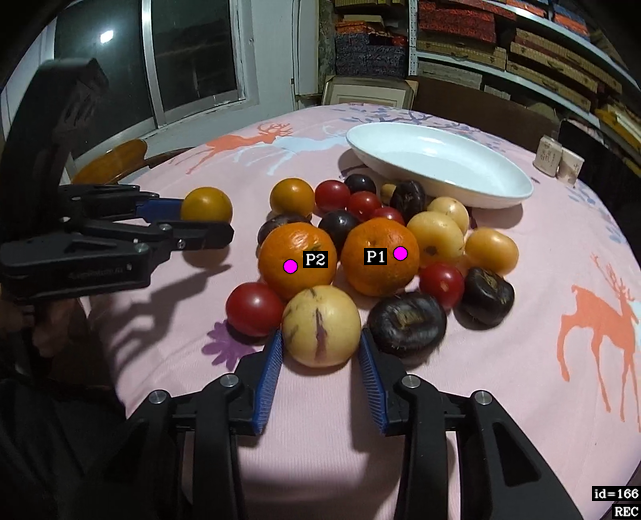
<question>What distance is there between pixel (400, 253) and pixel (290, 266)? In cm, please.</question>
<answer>5.8 cm</answer>
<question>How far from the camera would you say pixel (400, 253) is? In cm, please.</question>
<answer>12.6 cm</answer>
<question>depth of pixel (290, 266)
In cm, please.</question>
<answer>12.6 cm</answer>
